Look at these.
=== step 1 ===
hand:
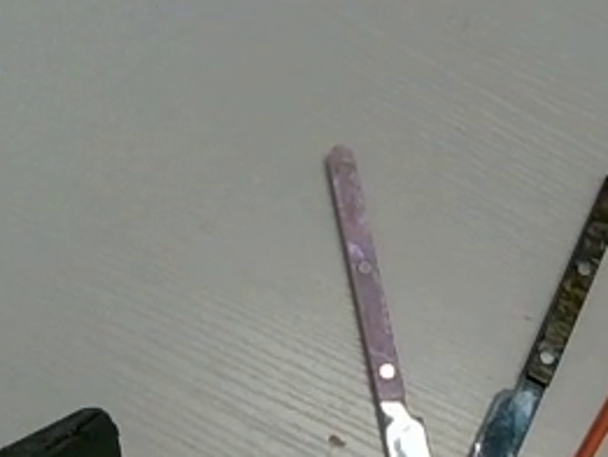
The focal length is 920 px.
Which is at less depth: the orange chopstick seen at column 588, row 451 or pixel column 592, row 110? orange chopstick seen at column 588, row 451
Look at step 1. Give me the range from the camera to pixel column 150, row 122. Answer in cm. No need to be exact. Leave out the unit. 42
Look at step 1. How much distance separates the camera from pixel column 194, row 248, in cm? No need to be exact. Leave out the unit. 39
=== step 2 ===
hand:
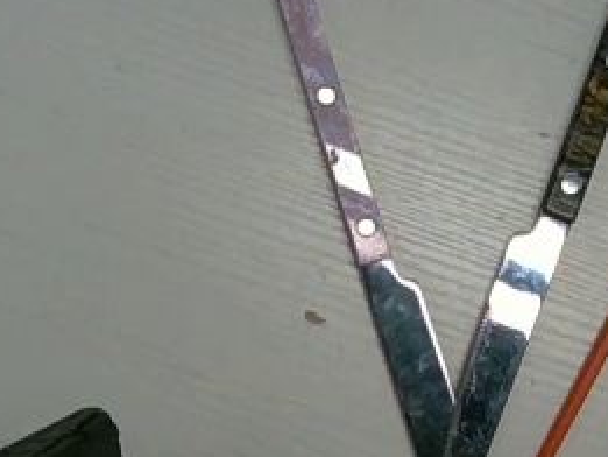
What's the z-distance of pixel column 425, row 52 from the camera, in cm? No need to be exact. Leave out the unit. 32
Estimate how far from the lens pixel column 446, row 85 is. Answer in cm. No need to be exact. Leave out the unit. 32
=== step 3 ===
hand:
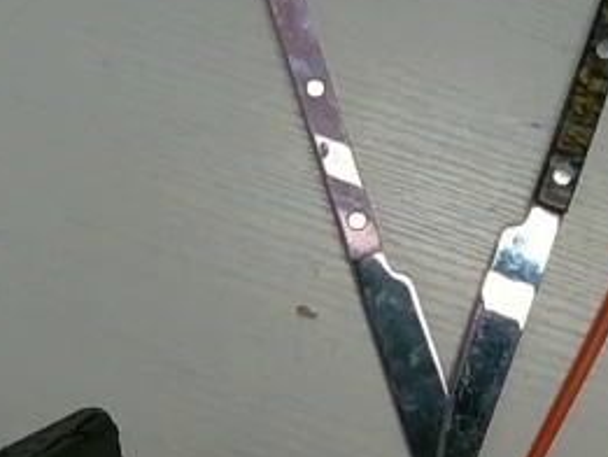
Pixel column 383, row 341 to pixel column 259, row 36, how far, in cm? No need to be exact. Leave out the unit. 11
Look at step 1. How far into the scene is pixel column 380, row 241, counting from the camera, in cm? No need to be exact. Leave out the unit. 40
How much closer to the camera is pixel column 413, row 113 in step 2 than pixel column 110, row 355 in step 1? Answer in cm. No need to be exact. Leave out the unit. 6
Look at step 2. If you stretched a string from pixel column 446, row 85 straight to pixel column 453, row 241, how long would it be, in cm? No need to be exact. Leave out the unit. 5
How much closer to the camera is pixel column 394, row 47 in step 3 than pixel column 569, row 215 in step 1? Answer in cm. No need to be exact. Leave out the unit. 10
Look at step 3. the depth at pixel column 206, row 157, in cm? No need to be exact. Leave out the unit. 32
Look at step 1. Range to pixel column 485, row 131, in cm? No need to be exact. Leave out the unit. 43
